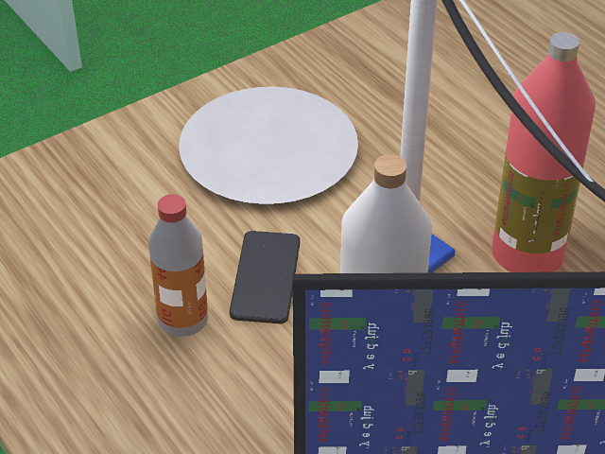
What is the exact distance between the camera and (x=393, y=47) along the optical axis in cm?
184.7

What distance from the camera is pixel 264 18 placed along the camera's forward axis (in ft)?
10.787

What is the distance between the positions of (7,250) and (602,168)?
0.758m

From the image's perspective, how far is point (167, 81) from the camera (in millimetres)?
3102

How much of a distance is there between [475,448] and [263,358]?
435mm

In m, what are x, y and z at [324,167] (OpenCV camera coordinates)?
(0.028, -0.076, 1.648)

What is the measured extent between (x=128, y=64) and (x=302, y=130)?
1.526 m

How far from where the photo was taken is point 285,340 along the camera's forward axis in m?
1.456

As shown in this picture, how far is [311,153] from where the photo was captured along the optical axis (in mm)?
1677

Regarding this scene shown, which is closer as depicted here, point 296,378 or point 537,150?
point 296,378

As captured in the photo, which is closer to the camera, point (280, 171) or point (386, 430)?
point (386, 430)

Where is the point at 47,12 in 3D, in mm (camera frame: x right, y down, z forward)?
(-610, -512, 3085)

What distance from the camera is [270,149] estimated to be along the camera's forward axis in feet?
5.519

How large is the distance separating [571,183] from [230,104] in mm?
512

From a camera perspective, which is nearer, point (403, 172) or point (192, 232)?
point (403, 172)

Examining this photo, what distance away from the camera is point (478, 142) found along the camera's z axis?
1699 mm

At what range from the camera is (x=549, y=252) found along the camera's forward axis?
1.499m
